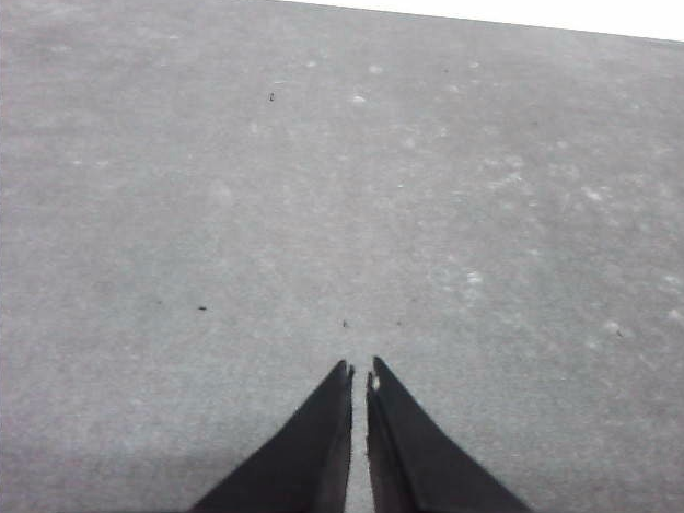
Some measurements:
> Check whether the distance from the camera to the point at (338, 395) is below 5 centimetres.
no
> Find the distance between the point at (385, 246) and the point at (88, 51). Spell it out.
thirty-eight centimetres
> Tell me how far it is between the point at (471, 152) and the point at (338, 395). Spell it out.
thirty-four centimetres
> I'd like the distance from the camera to the point at (88, 51). Spell it out.
forty-nine centimetres
> Looking at this photo, what's the depth of the point at (210, 182)? Spell it out.
thirty-five centimetres
